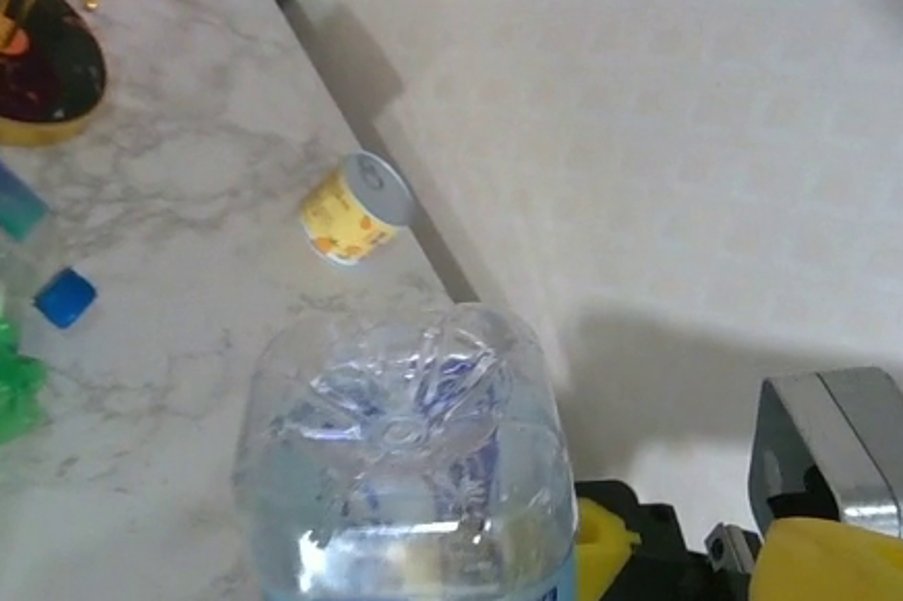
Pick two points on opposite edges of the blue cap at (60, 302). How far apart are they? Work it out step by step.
Real size ≈ 3.0 cm
Edge pixels: (46, 317), (85, 278)
Size in the image = √((85 − 46)² + (317 − 278)²) = 55 px
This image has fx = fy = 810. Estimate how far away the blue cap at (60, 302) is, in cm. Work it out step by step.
Depth = focal length × real size ÷ size in the image = 810 × 3.0 ÷ 55 = 44.2 cm
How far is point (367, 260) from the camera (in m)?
0.702
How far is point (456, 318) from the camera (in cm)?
15.9
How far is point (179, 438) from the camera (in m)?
0.492
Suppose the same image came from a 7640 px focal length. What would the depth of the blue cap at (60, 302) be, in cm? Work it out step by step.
Depth = focal length × real size ÷ size in the image = 7640 × 3.0 ÷ 55 = 416.7 cm
